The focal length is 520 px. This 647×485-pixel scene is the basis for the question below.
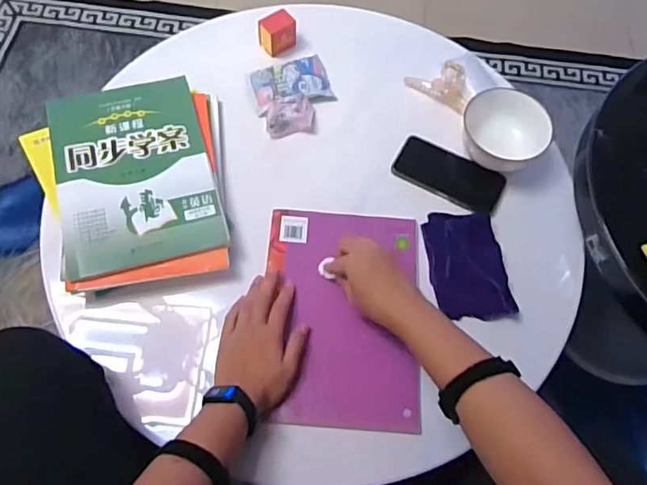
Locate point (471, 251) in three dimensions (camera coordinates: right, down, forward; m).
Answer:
(0.205, 0.013, 0.730)

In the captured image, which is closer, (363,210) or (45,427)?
(45,427)

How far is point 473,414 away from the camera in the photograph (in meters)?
0.51

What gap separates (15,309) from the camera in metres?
1.07

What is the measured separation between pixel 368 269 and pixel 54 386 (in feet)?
1.24

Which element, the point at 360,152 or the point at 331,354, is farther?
the point at 360,152

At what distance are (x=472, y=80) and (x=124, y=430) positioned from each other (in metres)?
0.74

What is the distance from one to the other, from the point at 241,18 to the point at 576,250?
687 millimetres

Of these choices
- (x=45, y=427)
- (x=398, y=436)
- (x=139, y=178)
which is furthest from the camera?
(x=139, y=178)

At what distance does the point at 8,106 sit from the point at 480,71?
1.15 metres

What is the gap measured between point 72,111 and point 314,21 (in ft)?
1.37

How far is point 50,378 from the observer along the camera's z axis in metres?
0.57

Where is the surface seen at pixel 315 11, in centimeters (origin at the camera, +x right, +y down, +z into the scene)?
(-1.3, -39.2, 88.5)

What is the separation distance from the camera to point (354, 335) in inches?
26.91

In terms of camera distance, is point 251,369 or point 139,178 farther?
point 139,178

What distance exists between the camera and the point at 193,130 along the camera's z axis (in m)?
0.77

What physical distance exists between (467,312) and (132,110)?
56.5 cm

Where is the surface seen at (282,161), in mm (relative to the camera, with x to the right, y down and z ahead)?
(-64, -127, 812)

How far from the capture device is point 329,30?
0.89 m

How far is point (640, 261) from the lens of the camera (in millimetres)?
672

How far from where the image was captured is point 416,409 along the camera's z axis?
2.159 ft

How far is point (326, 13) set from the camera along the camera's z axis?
2.926 feet

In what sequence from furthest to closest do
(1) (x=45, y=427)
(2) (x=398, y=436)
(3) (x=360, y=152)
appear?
(3) (x=360, y=152), (2) (x=398, y=436), (1) (x=45, y=427)
